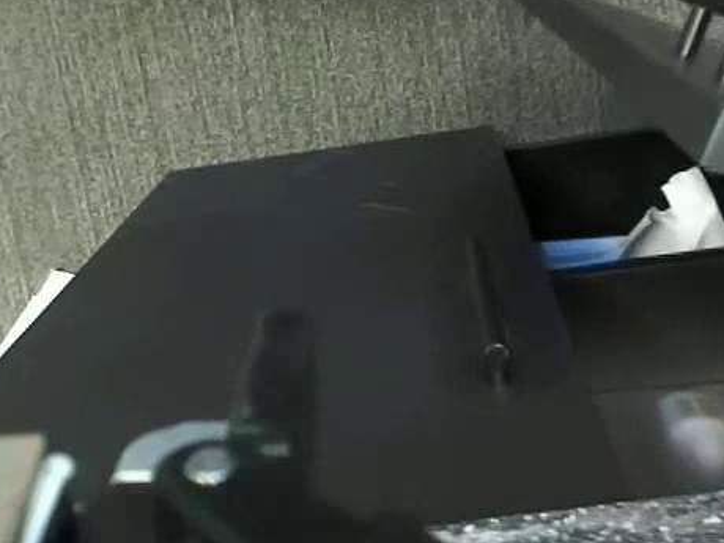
Judging by depth only, is pixel (224, 321) nearer to the viewer than pixel (353, 441)?
Options: Yes | No
No
Give the depth of pixel (652, 268) relative to the camera.
Options: 59 in | 28 in
28 in
Okay, pixel (325, 309) versus pixel (373, 110): which one's closer to the camera?
Options: pixel (325, 309) | pixel (373, 110)
pixel (325, 309)
Estimate the distance from the camera to pixel (11, 542).
Options: 4 in | 9 in | 3 in | 6 in
4 in
Estimate the distance that separates pixel (373, 110) and pixel (652, 268).
Options: 20 in | 34 in | 56 in | 93 in
20 in
Depth reading at pixel (405, 398)?
Options: 20 in | 35 in
20 in
